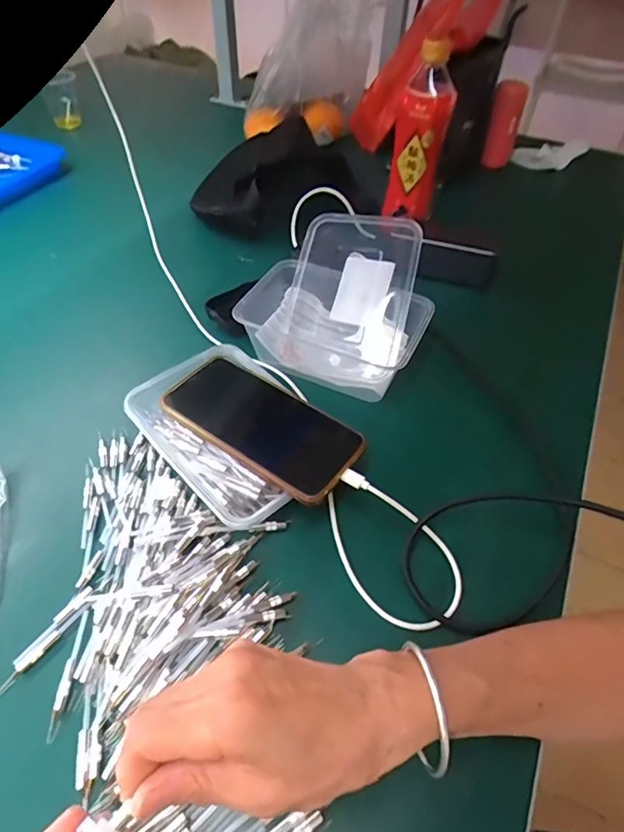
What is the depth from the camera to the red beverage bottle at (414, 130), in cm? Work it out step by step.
Edges: (443, 37), (400, 216)
True span parallel to the image plane ≈ 22.9 cm
Apparent span = √((443 − 400)² + (216 − 37)²) = 184 px
Focal length ≈ 500 px
Distance = focal length × true span / apparent span = 500 × 22.9 / 184 = 62.2 cm
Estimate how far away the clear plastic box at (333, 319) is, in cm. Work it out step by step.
Edges: (233, 310), (434, 310)
True span parallel to the image plane ≈ 20.5 cm
Apparent span = 434 − 233 = 201 px
Distance = focal length × true span / apparent span = 500 × 20.5 / 201 = 51.0 cm
